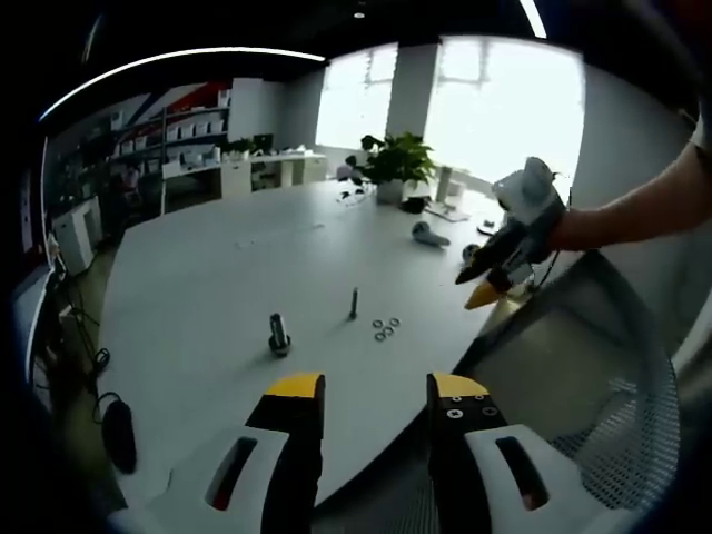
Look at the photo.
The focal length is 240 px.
I need to know if the large white table at (211,278) is closer than 300 millimetres to the camera. True or false? -> False.
For the log: distance between the large white table at (211,278) and the thicker metal post at (278,333)? In millimetres, please. -> 281 millimetres.
Report the point-to-point distance between the surface at (315,85) and the surface at (471,187). In millimetres, please. -> 3727 millimetres.
